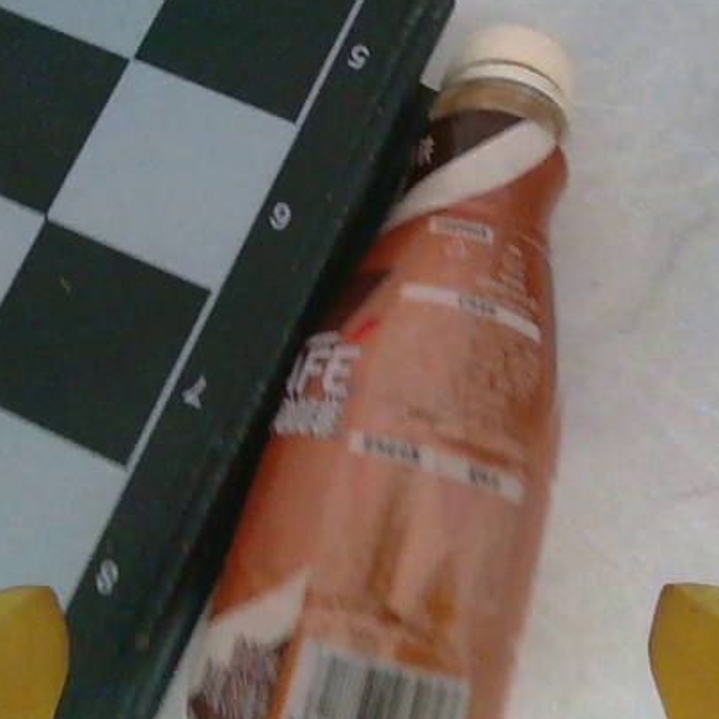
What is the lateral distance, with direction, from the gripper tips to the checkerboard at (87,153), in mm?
57 millimeters left.
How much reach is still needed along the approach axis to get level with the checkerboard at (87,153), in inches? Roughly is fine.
~3 inches.
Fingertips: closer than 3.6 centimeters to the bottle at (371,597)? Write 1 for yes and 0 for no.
1
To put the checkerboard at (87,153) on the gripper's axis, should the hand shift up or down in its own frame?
Up.
